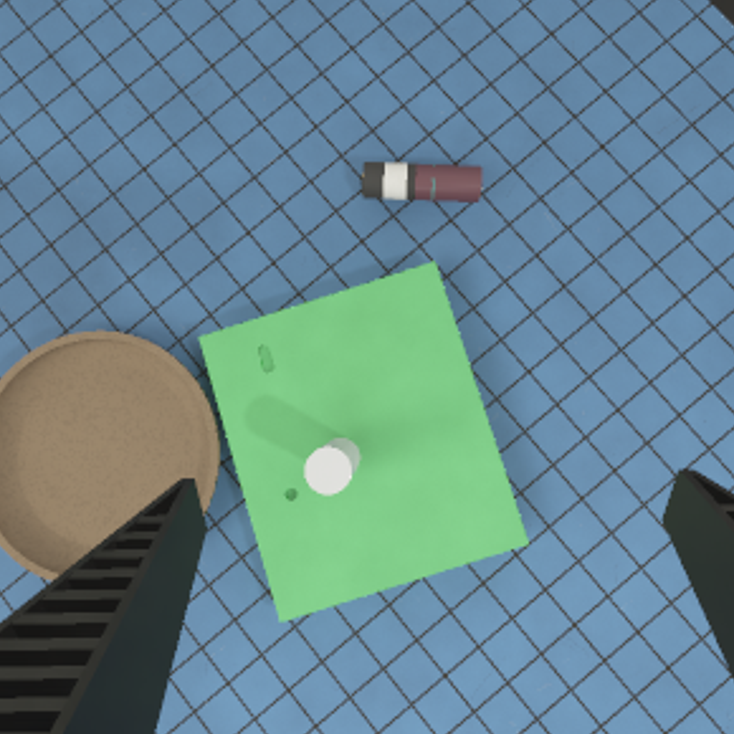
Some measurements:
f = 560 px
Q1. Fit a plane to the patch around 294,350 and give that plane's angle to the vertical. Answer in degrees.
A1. ~90 deg

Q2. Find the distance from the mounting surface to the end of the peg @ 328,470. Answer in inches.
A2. ~2 inches

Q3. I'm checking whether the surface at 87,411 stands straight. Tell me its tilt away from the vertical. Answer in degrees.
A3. ~90 deg

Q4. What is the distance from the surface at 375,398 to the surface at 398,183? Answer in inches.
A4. ~5 inches

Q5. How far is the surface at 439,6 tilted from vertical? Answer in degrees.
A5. ~90 deg

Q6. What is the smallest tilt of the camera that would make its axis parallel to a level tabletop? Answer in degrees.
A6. ~86 deg

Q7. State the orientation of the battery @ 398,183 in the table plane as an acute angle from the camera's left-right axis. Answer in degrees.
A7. ~3 deg

